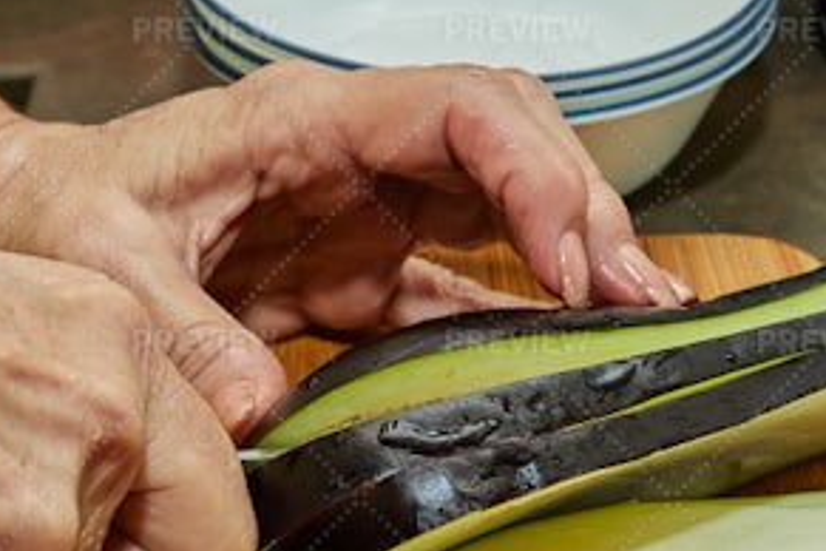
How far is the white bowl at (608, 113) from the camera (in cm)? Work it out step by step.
Opposite edges: (188, 37), (774, 37)
Real size ≈ 16.2 cm
Apparent size = 774 - 188 = 586 px
Focal length ≈ 1960 px
Depth = focal length * real size / apparent size = 1960 * 16.2 / 586 = 54.2 cm
